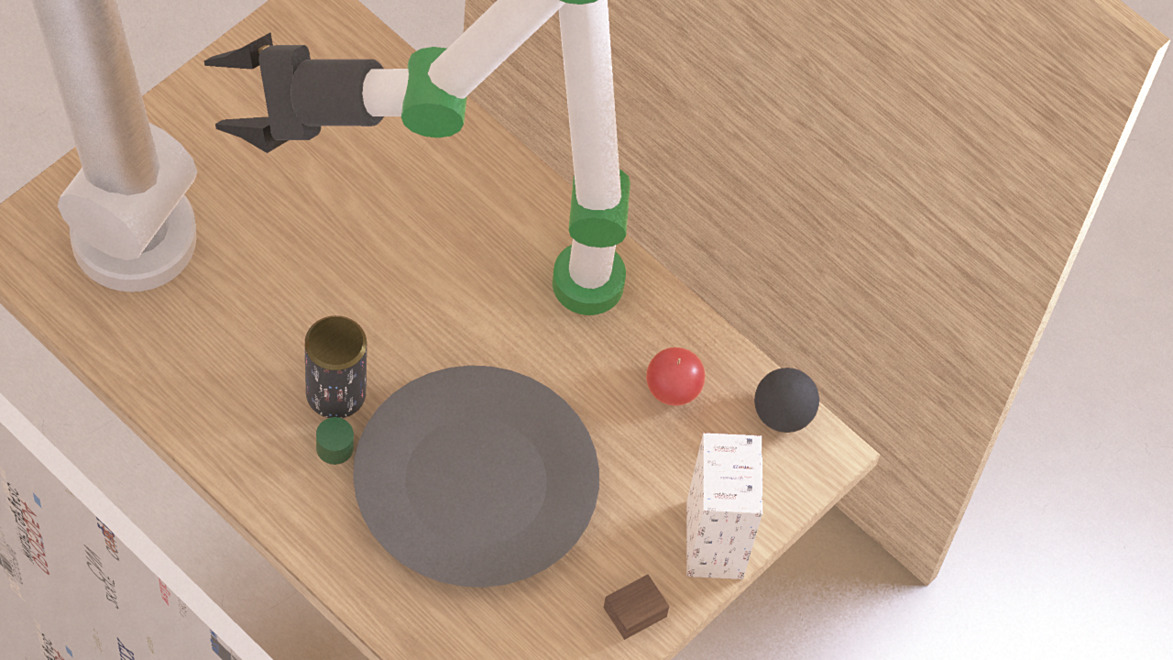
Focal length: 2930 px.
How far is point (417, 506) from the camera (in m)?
3.154
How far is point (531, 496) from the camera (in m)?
3.169
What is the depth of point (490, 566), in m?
3.115
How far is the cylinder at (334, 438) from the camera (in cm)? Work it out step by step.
Actual size ≈ 5.0 cm
Opposite edges: (334, 417), (334, 464)
Size in the image = 464 - 417 = 47 px
Depth = focal length × actual size / size in the image = 2930 × 5.0 / 47 = 311.7 cm
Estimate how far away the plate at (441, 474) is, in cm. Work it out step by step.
Actual size ≈ 26.4 cm
Opposite edges: (354, 471), (598, 481)
Size in the image = √((598 - 354)² + (481 - 471)²) = 244 px
Depth = focal length × actual size / size in the image = 2930 × 26.4 / 244 = 317.0 cm
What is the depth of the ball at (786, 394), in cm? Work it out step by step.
Actual size ≈ 7.0 cm
Opposite edges: (786, 368), (786, 432)
Size in the image = 432 - 368 = 64 px
Depth = focal length × actual size / size in the image = 2930 × 7.0 / 64 = 320.5 cm
